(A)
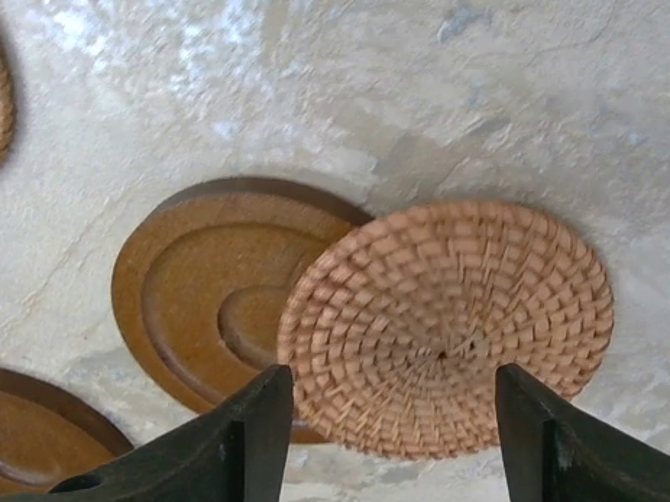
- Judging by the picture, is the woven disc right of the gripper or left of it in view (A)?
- Right.
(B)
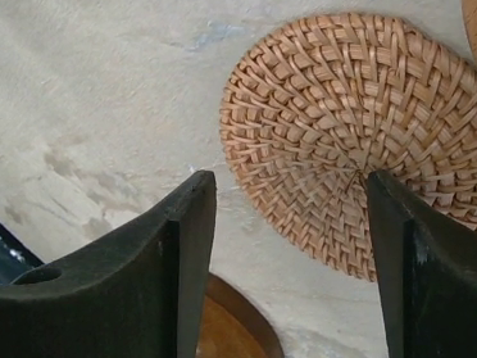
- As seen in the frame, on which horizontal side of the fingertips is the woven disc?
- Right.
